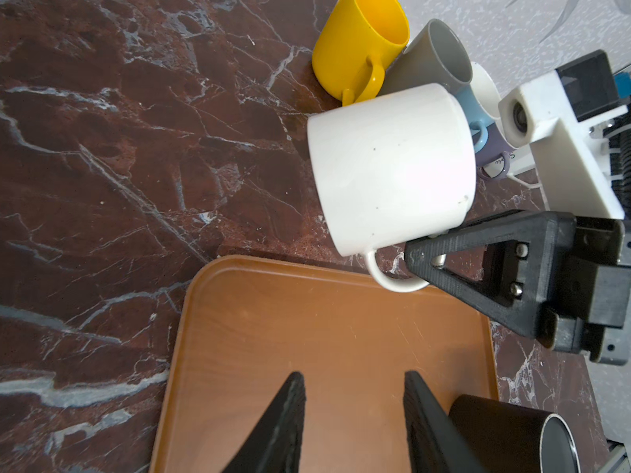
Along the gripper's pointing direction, the white mug near (390, 172) lies ahead of the fingertips by three inches.
With the gripper as reference, the white mug near (390, 172) sits to the right.
Going by the hand-eye camera, the hand must shift toward the white mug near (390, 172) up.
